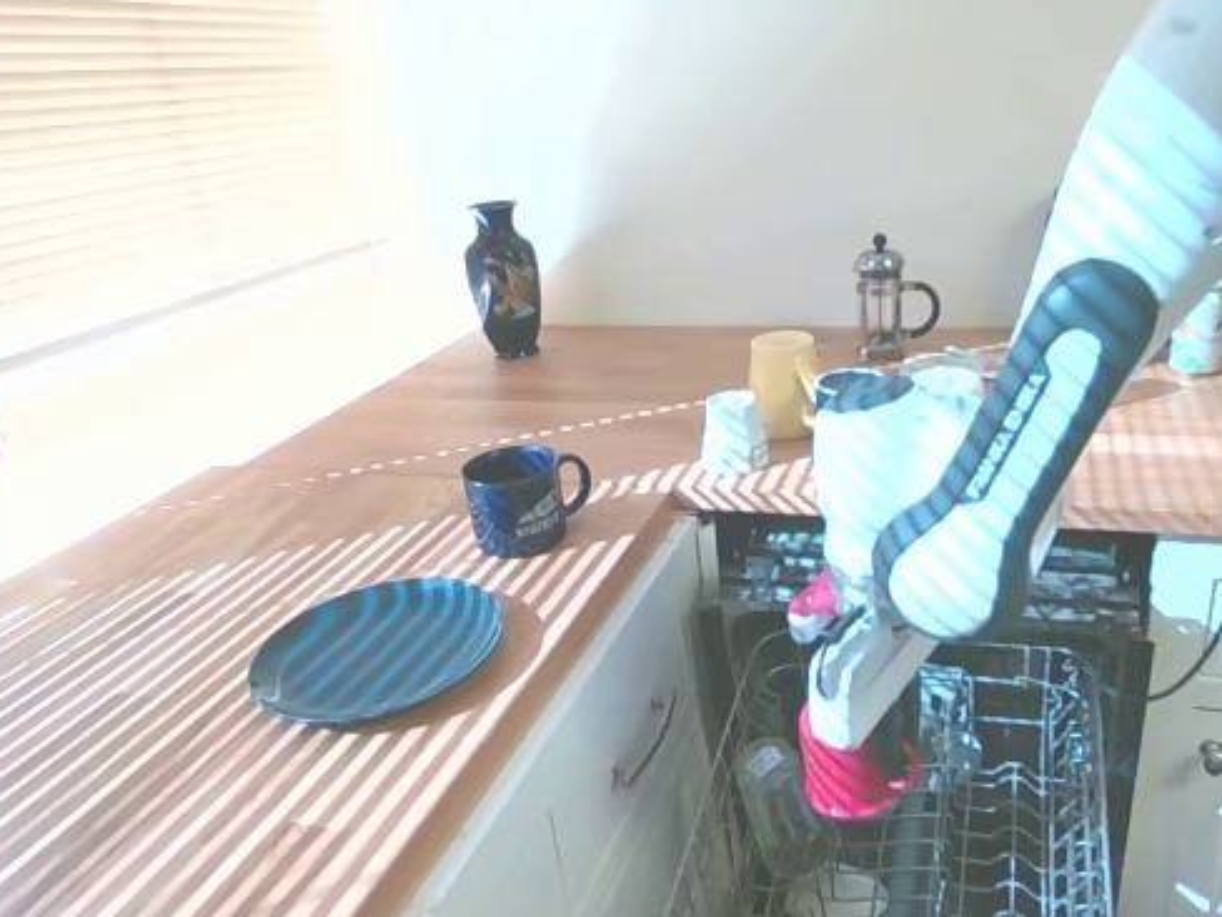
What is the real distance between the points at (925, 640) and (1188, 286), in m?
0.377
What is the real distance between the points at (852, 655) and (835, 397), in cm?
18.7
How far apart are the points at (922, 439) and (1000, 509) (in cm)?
11.9
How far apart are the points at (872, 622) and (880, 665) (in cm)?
3.8
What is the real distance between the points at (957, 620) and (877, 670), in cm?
16.0
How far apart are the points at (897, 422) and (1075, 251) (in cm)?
18.0
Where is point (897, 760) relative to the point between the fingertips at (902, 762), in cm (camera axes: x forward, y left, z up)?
-1.3, 0.7, 0.6
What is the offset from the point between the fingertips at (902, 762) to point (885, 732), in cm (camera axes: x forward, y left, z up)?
-2.8, 1.9, 3.3
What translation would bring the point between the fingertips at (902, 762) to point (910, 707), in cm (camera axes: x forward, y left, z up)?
-3.1, -0.1, 5.5
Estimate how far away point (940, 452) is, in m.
0.692
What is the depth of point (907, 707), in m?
0.820
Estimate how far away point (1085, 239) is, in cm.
54.1
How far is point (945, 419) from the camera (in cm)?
68.4
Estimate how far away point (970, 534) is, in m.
0.590
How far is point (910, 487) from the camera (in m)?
0.700
